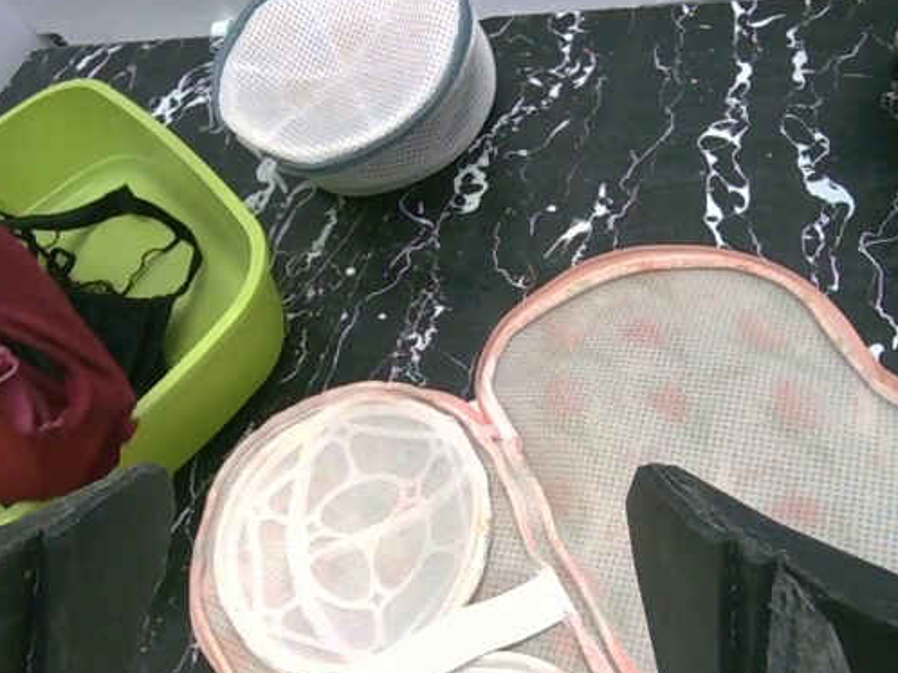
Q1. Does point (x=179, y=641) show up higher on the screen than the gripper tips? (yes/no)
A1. No.

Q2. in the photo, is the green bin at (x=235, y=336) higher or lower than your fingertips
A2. Higher.

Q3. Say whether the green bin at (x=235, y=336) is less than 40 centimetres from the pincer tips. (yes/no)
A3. Yes.

